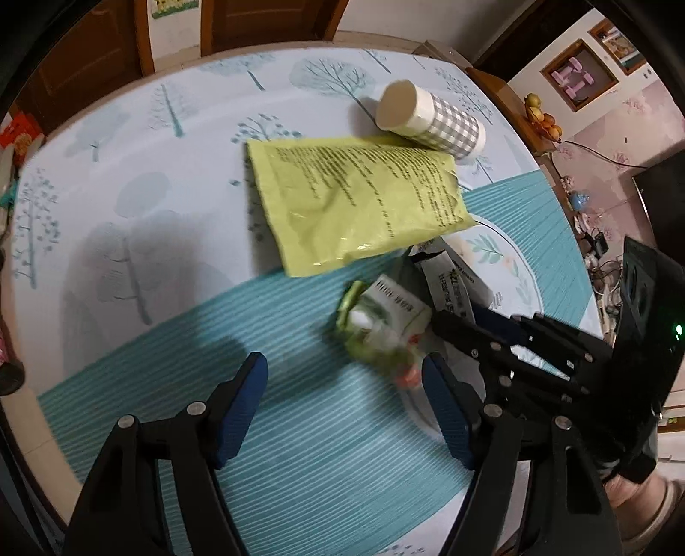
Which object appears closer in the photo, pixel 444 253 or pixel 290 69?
pixel 444 253

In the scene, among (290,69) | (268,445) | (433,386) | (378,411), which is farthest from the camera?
(290,69)

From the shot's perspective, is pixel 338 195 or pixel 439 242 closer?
pixel 338 195

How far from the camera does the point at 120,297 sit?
0.118 metres

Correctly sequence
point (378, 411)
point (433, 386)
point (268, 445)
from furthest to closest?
point (378, 411)
point (268, 445)
point (433, 386)

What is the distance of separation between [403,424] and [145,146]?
0.275m

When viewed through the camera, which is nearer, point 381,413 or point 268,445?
point 268,445

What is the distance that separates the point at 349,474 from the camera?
13.8 centimetres

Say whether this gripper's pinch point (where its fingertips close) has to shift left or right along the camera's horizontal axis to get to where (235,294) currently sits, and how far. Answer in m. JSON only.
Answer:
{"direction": "left", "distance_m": 0.059}

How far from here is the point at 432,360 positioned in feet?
0.331

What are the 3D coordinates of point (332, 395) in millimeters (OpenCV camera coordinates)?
(-5, 62, 146)

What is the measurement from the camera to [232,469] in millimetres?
119

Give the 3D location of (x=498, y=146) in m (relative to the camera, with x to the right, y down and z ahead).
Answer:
(0.210, -0.191, 0.268)

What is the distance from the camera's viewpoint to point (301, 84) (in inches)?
7.48

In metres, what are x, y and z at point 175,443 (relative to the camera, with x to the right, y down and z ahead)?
(-0.047, 0.044, 0.055)

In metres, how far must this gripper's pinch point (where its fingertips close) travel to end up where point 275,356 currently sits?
0.038

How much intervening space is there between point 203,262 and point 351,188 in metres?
0.098

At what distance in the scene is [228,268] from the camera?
143 mm

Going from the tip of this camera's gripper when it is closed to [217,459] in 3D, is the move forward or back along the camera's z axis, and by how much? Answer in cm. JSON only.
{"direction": "back", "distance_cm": 7.3}

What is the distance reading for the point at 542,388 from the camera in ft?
0.316

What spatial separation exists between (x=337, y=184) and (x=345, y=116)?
9.8 centimetres

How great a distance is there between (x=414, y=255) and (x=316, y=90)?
0.581 ft

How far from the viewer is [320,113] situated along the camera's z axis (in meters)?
0.187

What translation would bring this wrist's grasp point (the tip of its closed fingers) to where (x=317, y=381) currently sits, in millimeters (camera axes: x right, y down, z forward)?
(-13, 18, 15)

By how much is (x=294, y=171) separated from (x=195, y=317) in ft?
0.346

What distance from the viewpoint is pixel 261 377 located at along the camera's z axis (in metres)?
0.103

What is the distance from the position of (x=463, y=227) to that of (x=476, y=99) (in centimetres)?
30.3
